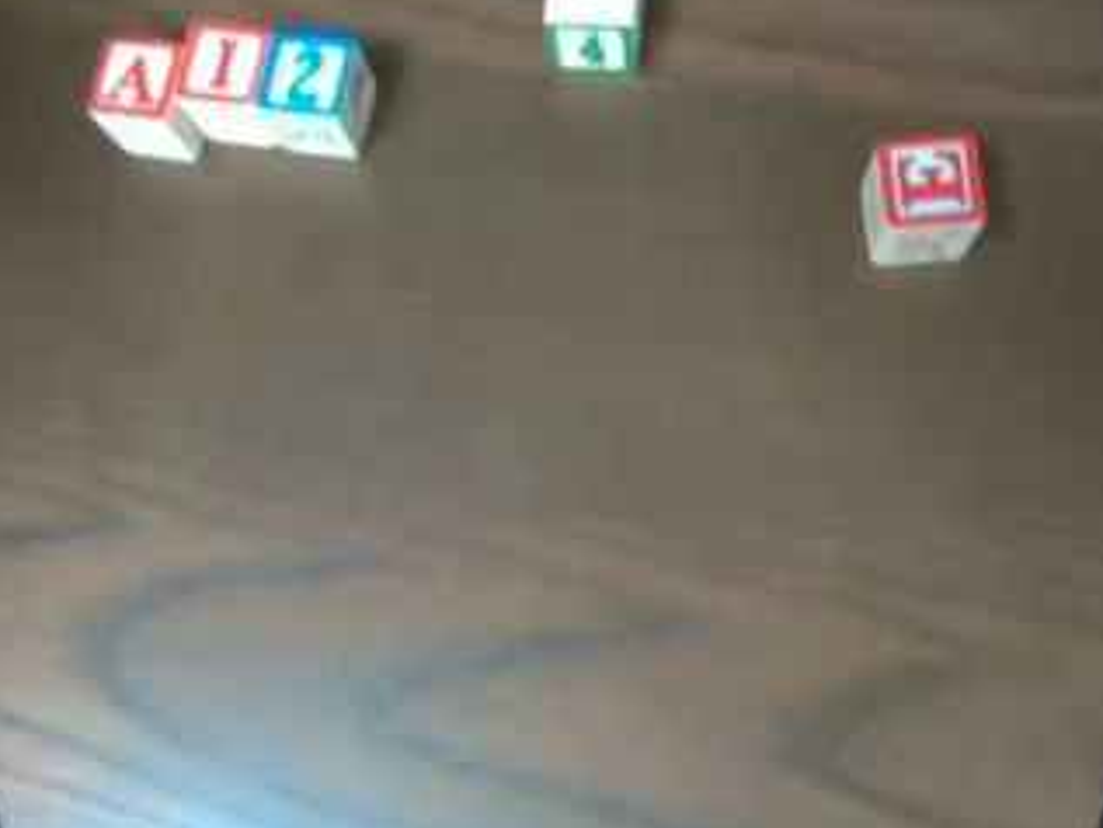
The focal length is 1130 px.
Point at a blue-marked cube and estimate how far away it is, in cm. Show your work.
Pixel: (321, 92)
Opposite edges: (307, 151), (331, 31)
Size in the image = sqrt((331 - 307)^2 + (151 - 31)^2) = 122 px
True size: about 4.0 cm
Depth = focal length * true size / size in the image = 1130 * 4.0 / 122 = 37.0 cm
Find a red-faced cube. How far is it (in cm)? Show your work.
Pixel: (130, 102)
Opposite edges: (146, 36), (146, 154)
Size in the image = 154 - 36 = 118 px
True size: about 4.0 cm
Depth = focal length * true size / size in the image = 1130 * 4.0 / 118 = 38.3 cm
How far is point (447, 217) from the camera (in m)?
0.394
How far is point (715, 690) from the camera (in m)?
0.350
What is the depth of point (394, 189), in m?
0.398
